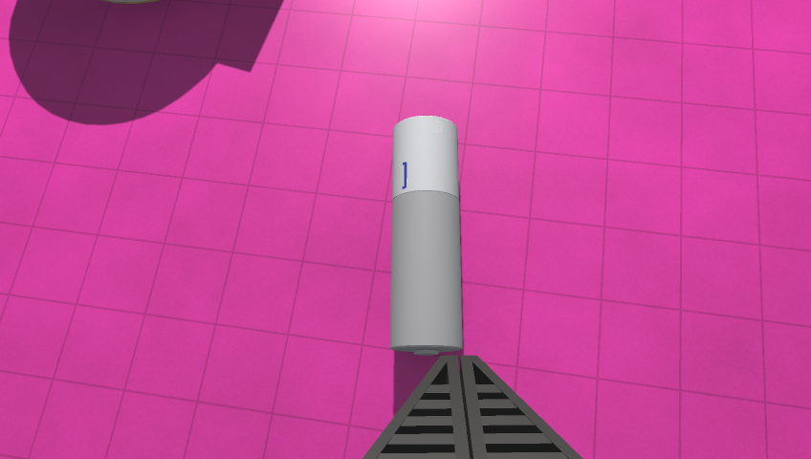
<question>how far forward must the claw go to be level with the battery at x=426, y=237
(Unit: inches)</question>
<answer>That'd be 1.4 in.</answer>
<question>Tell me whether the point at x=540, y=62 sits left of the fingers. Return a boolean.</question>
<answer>False</answer>
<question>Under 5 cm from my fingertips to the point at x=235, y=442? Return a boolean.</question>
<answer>False</answer>
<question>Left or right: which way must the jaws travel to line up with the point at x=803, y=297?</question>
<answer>For the point at x=803, y=297, it's right.</answer>
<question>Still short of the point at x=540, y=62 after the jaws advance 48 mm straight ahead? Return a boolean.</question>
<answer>True</answer>
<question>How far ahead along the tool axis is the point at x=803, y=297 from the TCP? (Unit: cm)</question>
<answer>Around 3.7 cm forward.</answer>
